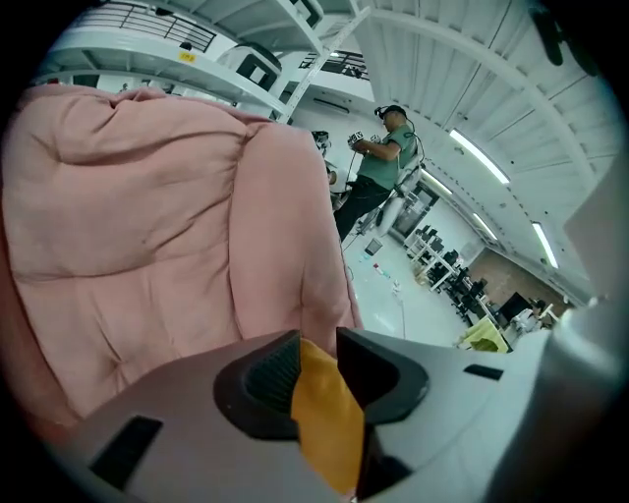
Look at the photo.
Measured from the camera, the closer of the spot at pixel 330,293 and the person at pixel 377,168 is the spot at pixel 330,293.
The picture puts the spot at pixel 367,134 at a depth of 316.0 cm.
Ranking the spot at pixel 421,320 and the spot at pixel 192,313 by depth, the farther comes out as the spot at pixel 421,320.
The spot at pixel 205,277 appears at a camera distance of 18.5 cm.
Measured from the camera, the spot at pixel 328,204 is 23.1 cm away.
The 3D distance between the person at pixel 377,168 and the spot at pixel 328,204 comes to 104.9 cm.
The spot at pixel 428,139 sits 243.3 cm from the camera.
